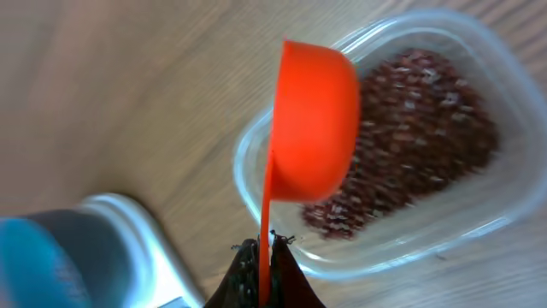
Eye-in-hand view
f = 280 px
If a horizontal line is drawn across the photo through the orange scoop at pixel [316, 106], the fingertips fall below it.
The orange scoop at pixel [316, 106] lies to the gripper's right.
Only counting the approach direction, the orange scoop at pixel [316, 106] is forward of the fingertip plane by 1 inch.
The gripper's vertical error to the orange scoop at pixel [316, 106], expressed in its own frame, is 4.4 cm up.
